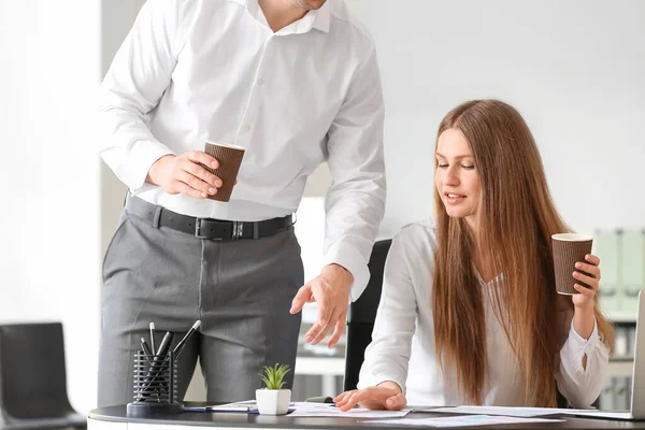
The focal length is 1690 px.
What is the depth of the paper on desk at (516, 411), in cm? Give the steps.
Edges: (418, 409), (583, 414)
True span across the line of sight ≈ 32.4 cm
Span in the image = √((583 − 418)² + (414 − 409)²) = 165 px
Depth = focal length × true span ÷ span in the image = 1690 × 32.4 ÷ 165 = 331.9 cm
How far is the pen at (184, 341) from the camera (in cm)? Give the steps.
Edges: (200, 320), (173, 356)
True span across the line of sight ≈ 8.8 cm
Span in the image = √((200 − 173)² + (356 − 320)²) = 45 px
Depth = focal length × true span ÷ span in the image = 1690 × 8.8 ÷ 45 = 330.5 cm
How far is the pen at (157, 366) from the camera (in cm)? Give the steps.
Edges: (169, 331), (144, 401)
True span across the line of sight ≈ 14.3 cm
Span in the image = √((169 − 144)² + (401 − 331)²) = 74 px
Depth = focal length × true span ÷ span in the image = 1690 × 14.3 ÷ 74 = 326.6 cm
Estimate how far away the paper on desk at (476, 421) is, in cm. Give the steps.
Edges: (366, 421), (563, 420)
True span across the line of sight ≈ 35.6 cm
Span in the image = √((563 − 366)² + (421 − 420)²) = 197 px
Depth = focal length × true span ÷ span in the image = 1690 × 35.6 ÷ 197 = 305.4 cm
